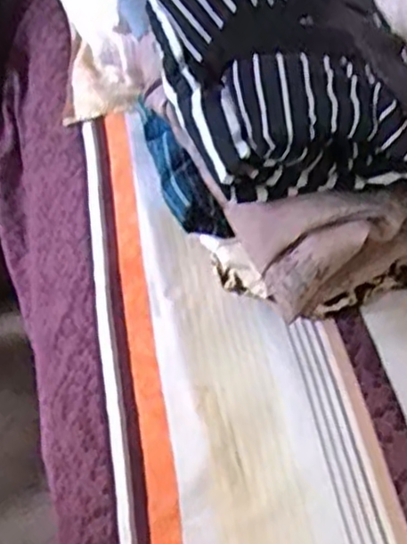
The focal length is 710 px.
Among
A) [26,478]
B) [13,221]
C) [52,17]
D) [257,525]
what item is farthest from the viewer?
[26,478]

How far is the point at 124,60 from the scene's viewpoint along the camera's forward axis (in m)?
0.737

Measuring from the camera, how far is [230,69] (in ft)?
1.676

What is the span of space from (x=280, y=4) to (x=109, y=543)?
44.2cm

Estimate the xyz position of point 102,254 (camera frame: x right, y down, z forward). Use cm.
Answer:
(-9.3, -1.6, 65.5)

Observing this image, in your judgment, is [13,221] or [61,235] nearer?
[61,235]

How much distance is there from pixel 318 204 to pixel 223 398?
163mm

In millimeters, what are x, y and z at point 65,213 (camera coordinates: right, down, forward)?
(-142, -60, 733)

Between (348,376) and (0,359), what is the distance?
870mm

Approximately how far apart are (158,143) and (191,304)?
0.490ft

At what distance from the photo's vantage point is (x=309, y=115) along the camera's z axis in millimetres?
467

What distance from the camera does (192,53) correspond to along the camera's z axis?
1.896 ft

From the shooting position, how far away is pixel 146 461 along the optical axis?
0.519 metres

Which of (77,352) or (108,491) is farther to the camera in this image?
(77,352)

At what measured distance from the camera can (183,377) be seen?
1.826ft

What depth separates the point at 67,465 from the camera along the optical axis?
0.584 meters

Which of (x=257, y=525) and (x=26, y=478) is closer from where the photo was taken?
(x=257, y=525)

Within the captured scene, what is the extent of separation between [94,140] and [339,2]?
0.957 feet

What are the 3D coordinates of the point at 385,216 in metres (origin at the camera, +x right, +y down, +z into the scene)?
(0.135, -0.041, 0.526)

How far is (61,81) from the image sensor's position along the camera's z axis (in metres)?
0.851

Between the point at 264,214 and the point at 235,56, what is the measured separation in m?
0.114

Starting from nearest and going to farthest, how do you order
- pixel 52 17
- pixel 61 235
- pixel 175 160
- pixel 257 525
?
1. pixel 257 525
2. pixel 175 160
3. pixel 61 235
4. pixel 52 17

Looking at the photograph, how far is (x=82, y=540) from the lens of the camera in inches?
21.00
